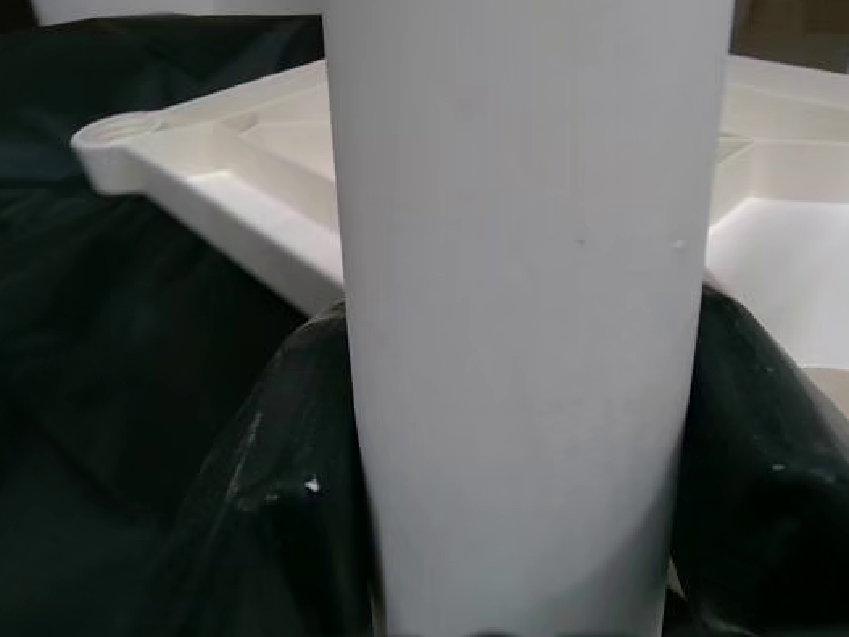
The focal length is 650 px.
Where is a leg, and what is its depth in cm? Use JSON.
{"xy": [525, 284], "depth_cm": 5.6}
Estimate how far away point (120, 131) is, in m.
0.364
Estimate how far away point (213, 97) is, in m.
0.428
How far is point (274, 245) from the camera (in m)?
0.264
